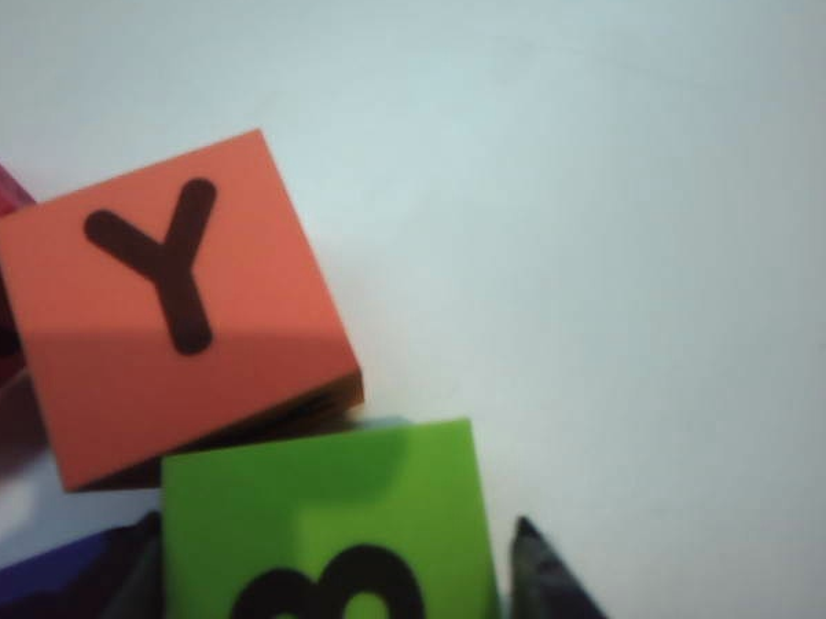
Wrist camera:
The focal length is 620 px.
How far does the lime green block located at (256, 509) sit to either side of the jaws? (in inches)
Left 0.4 inches.
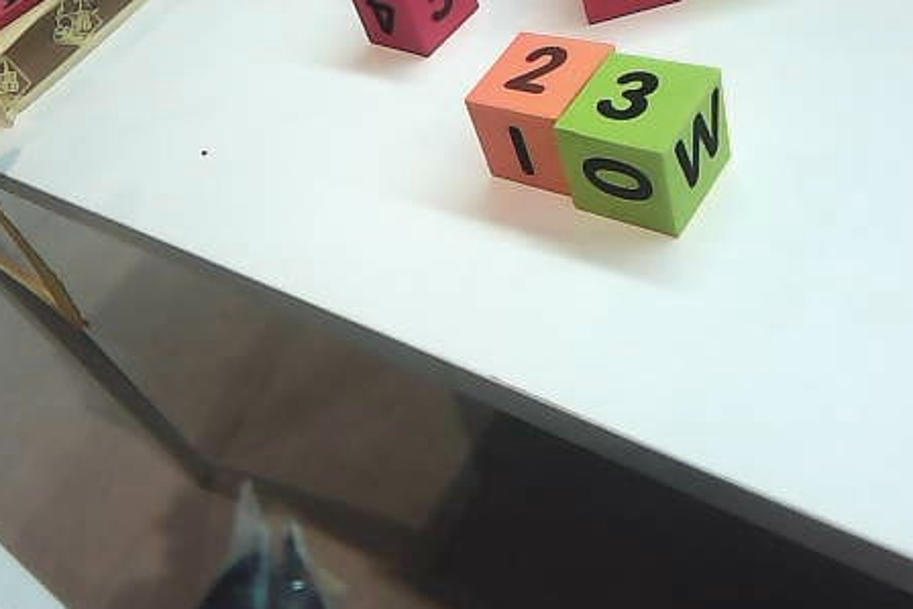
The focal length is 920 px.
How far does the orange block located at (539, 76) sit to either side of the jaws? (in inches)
Right 3.3 inches.
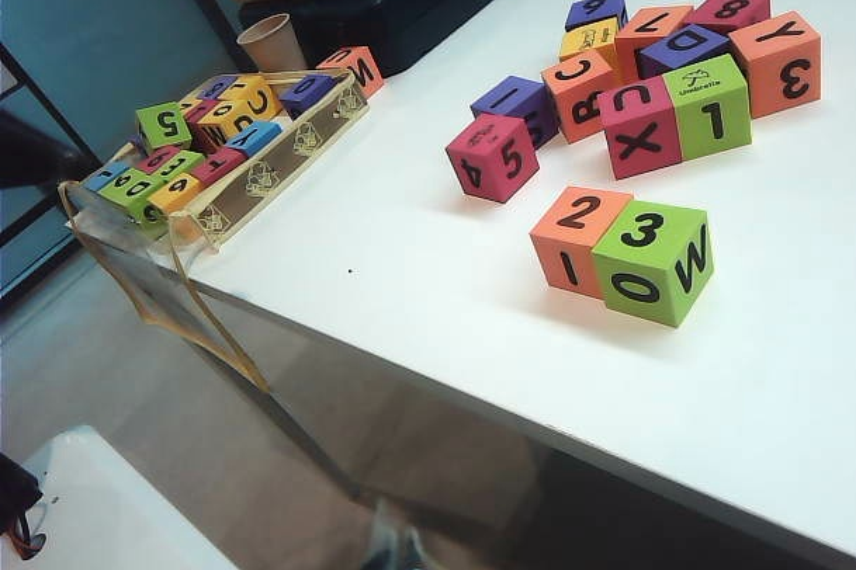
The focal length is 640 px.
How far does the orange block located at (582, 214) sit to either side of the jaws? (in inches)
Right 3.2 inches.
